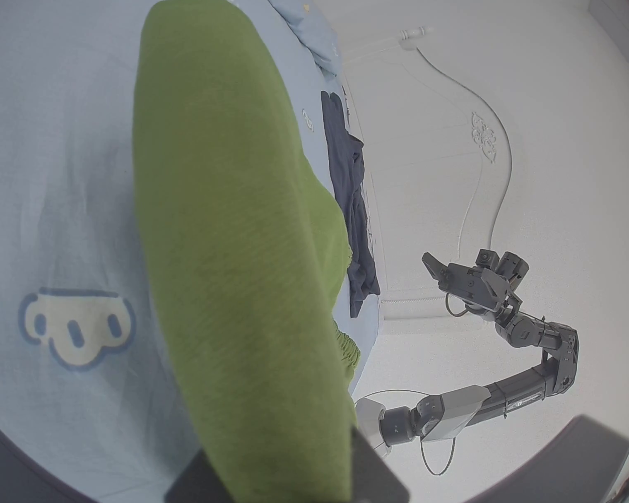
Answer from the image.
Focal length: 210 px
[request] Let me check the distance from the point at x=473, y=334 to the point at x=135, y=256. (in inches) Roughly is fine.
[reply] Roughly 39 in in a straight line.
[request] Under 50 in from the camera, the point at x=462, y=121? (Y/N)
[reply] Y
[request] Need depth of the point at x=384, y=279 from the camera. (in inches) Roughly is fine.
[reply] The depth is 34 in.
